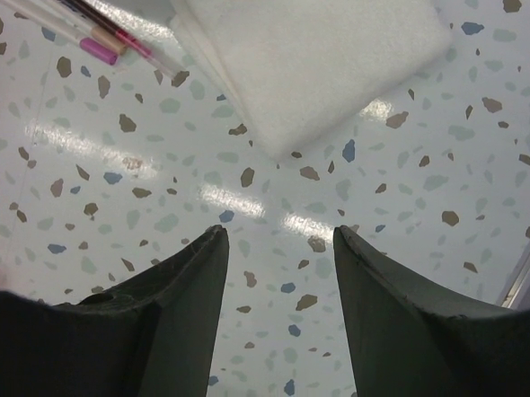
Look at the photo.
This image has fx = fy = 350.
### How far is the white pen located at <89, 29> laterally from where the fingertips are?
It comes to 177 millimeters left.

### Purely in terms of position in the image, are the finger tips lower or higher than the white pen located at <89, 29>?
In the image, the finger tips appear lower than the white pen located at <89, 29>.

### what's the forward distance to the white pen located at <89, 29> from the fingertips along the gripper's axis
235 millimeters more.

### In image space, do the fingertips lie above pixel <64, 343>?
Yes.

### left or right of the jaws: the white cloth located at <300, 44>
Should be right.

